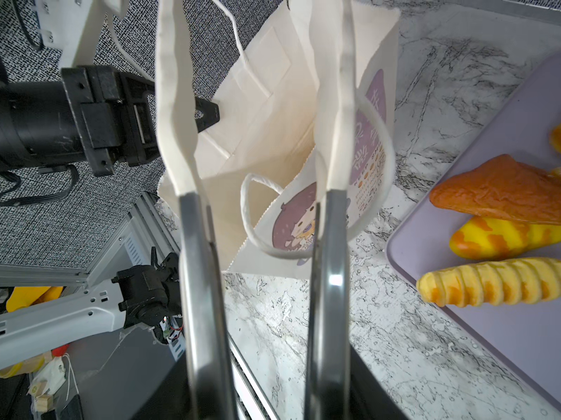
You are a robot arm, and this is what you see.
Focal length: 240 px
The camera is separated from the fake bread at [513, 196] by 0.278 m.
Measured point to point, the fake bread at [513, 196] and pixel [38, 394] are 1.023 m apart.
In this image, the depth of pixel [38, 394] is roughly 0.576 m.
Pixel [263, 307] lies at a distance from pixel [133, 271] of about 0.234 m.
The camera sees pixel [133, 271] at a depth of 0.398 m.
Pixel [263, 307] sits 0.435 m from the camera.
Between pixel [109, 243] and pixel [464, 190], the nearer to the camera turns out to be pixel [464, 190].
